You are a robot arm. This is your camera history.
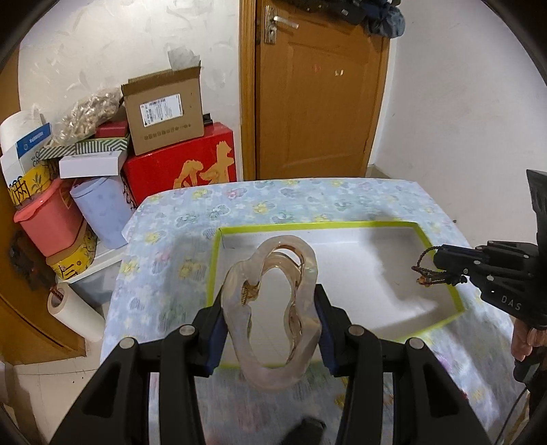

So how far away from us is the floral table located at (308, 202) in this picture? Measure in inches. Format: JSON {"result_in": 13.0}
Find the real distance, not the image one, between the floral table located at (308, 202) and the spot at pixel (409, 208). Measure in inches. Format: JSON {"result_in": 8.0}
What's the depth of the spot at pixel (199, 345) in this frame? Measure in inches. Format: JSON {"result_in": 2.8}
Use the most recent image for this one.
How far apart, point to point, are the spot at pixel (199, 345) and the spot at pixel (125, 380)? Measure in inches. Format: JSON {"result_in": 1.3}
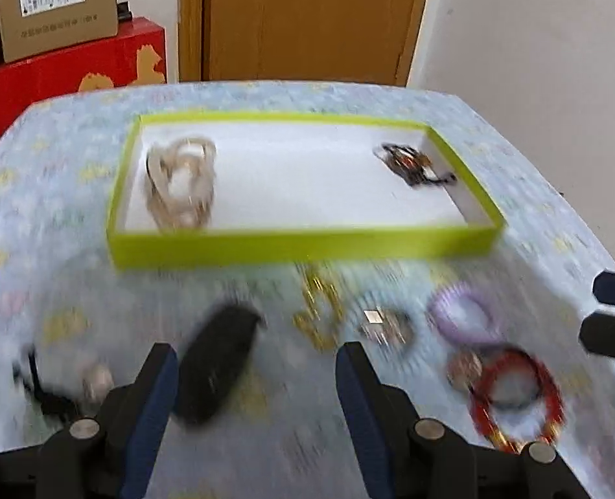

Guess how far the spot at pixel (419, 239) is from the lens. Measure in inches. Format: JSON {"result_in": 10.3}
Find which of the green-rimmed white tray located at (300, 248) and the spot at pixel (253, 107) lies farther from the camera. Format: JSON {"result": "spot at pixel (253, 107)"}
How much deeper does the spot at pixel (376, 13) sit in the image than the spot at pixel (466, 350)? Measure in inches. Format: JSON {"result_in": 36.6}
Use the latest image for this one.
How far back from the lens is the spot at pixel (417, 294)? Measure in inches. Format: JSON {"result_in": 10.1}
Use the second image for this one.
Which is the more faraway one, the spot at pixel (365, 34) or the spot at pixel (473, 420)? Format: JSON {"result": "spot at pixel (365, 34)"}
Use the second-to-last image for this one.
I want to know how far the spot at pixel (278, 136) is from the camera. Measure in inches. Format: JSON {"result_in": 35.2}
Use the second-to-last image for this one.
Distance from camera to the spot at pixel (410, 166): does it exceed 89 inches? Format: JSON {"result": false}
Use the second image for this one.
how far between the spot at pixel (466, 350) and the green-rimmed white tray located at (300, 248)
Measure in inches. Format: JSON {"result_in": 4.8}
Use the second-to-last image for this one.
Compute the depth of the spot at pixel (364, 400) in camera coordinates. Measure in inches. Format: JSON {"result_in": 1.6}
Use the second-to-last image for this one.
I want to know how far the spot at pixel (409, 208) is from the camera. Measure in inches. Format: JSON {"result_in": 13.2}
